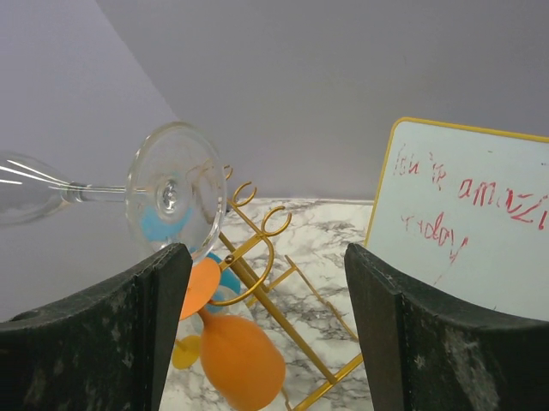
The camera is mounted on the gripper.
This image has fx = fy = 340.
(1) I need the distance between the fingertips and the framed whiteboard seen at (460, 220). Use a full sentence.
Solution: The framed whiteboard seen at (460, 220) is located 0.420 m from the end effector's fingertips.
